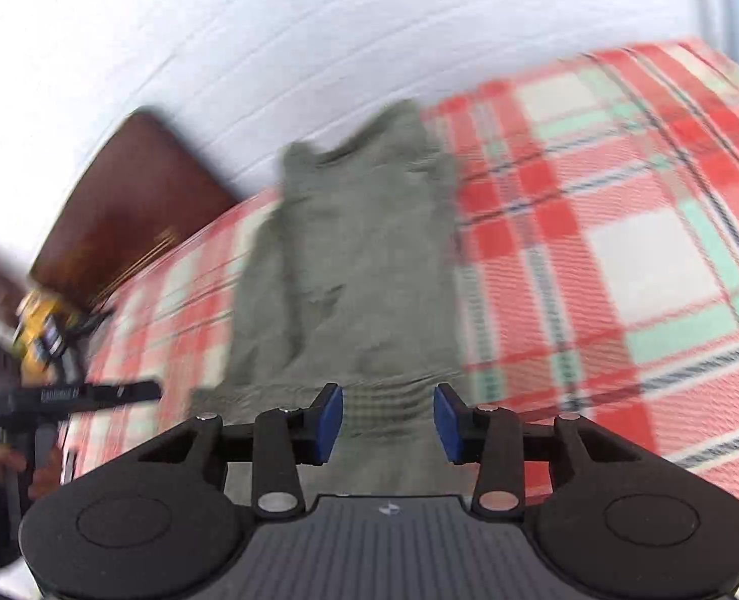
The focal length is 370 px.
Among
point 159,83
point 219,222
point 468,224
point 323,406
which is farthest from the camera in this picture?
point 219,222

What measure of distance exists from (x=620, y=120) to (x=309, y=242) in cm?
31.6

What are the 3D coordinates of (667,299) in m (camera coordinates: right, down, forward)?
(0.184, -0.001, 0.180)

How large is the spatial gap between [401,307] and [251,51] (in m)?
0.395

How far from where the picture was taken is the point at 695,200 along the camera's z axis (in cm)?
18.7

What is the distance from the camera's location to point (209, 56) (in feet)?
1.301

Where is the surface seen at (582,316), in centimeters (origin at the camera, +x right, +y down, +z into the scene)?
(13.2, 1.0, 20.9)

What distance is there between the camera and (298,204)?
1.279 feet

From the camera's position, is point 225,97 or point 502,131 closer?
point 502,131

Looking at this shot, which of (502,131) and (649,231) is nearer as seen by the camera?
(649,231)

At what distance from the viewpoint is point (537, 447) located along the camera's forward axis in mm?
80

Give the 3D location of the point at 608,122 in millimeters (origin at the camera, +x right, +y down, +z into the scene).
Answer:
(209, -159, 257)

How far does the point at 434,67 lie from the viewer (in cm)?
40.9

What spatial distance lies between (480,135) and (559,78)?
124 mm

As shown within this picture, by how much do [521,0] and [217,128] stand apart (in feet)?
1.480

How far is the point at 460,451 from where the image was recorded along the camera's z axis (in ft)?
0.289

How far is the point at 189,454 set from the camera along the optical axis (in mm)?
69

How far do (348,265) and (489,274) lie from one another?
0.118 metres

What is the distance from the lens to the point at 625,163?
233 mm

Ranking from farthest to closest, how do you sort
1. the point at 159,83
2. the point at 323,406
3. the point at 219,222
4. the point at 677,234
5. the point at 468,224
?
the point at 219,222
the point at 159,83
the point at 468,224
the point at 677,234
the point at 323,406

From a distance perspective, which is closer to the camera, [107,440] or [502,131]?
[502,131]

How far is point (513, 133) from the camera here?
0.318 meters

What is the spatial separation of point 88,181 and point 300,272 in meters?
0.540
